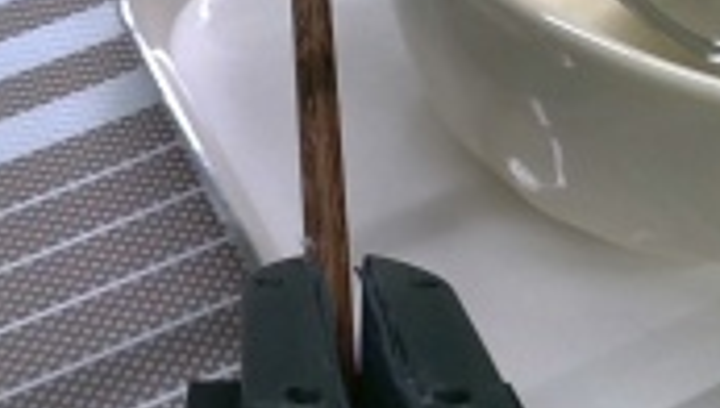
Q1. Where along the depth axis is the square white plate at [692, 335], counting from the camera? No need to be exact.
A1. Relative to the camera, the square white plate at [692, 335] sits at a depth of 16 cm.

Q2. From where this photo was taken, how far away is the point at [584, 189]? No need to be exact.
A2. In camera coordinates, the point at [584, 189] has a depth of 14 cm.

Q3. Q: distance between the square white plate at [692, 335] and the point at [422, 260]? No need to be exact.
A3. From the square white plate at [692, 335] to the point at [422, 260] it is 5 cm.

